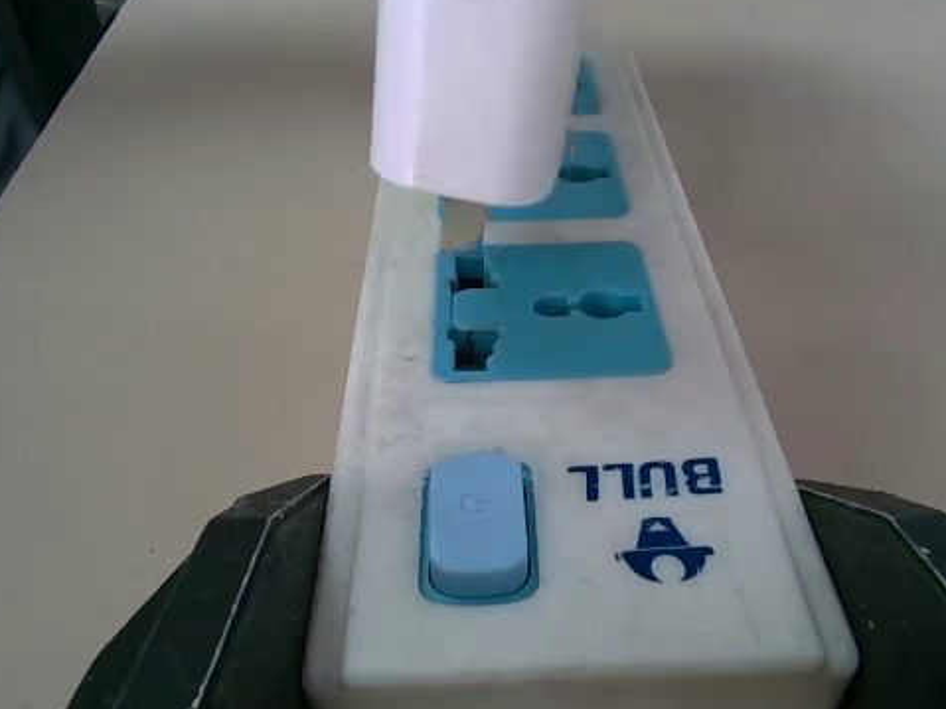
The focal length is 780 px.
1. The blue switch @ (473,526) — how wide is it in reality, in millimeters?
12 millimeters.
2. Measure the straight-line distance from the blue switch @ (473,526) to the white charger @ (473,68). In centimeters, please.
5.1 centimeters.
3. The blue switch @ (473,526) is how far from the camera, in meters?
0.080 meters.
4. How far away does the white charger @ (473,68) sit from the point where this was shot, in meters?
0.087 meters.
